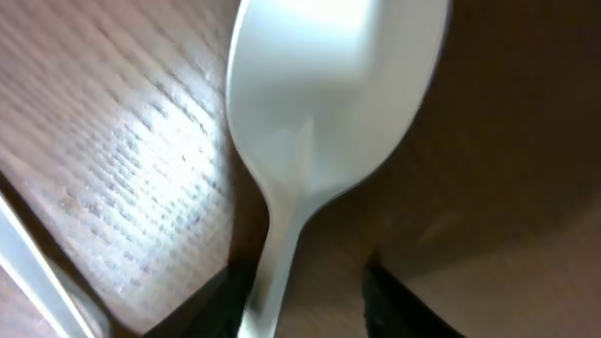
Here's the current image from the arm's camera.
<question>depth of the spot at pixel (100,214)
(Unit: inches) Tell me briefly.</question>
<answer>Approximately 3.3 inches.</answer>
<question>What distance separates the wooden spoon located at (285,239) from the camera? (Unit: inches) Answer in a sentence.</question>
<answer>I can't find the wooden spoon in this picture.</answer>
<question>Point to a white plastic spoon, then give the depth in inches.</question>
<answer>(338,84), 2.6 inches</answer>
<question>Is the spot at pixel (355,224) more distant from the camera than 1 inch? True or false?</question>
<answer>True</answer>
